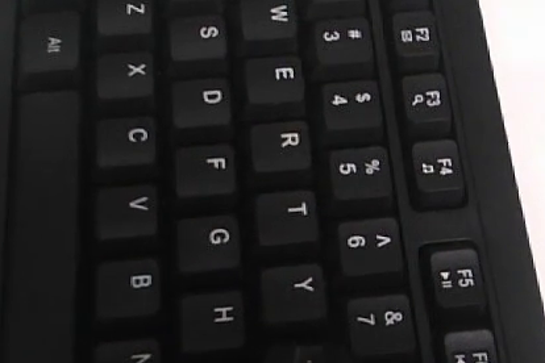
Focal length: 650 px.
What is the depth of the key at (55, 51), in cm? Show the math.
True span ≈ 1.6 cm
Opposite edges: (20, 51), (79, 51)
Apparent span = 79 − 20 = 59 px
Depth = focal length × true span ÷ apparent span = 650 × 1.6 ÷ 59 = 17.6 cm
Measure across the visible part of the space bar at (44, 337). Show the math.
True span ≈ 1.7 cm
Opposite edges: (3, 336), (73, 339)
Apparent span = √((73 − 3)² + (339 − 336)²) = 70 px
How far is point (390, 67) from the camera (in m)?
0.172
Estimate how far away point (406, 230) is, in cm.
15.8
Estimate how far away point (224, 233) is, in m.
0.155
